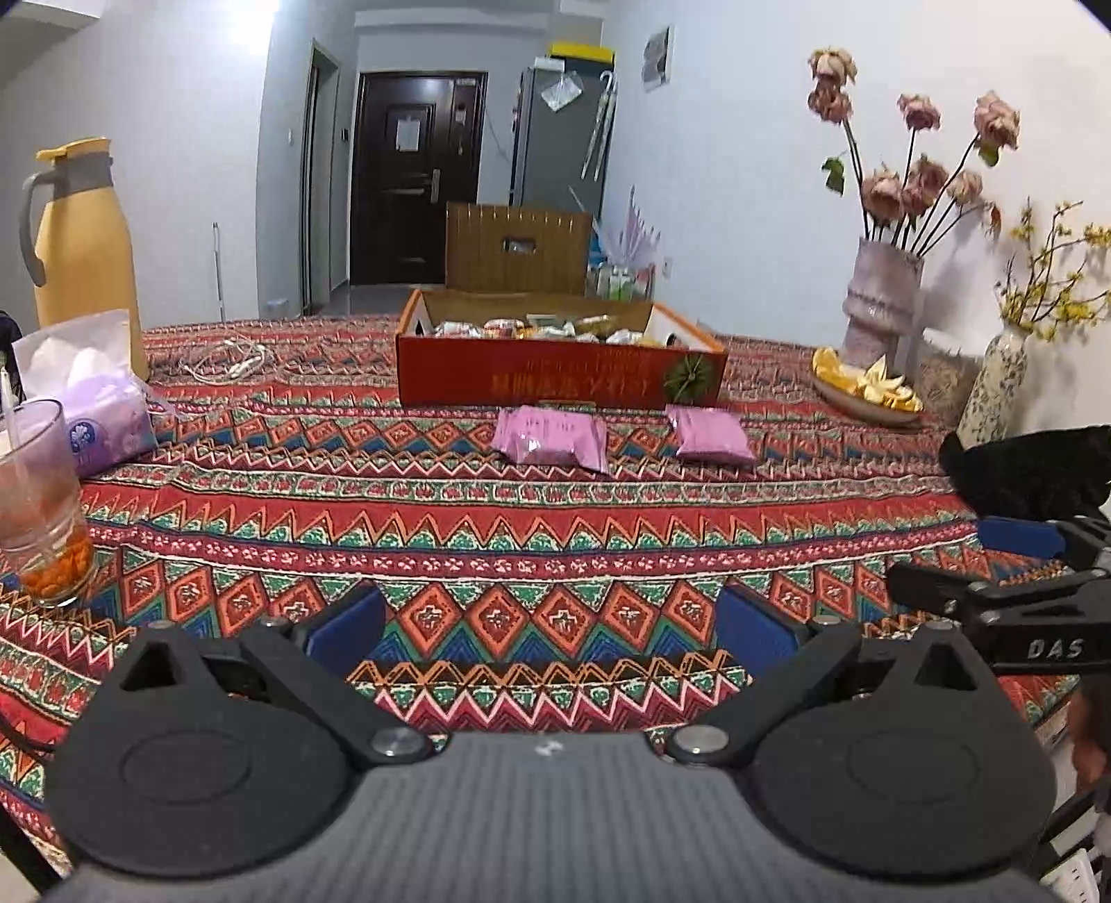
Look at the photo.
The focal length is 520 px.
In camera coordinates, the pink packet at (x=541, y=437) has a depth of 40.9cm.
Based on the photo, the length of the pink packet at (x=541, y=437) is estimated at 9.1cm.
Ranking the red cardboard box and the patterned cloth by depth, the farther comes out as the red cardboard box.
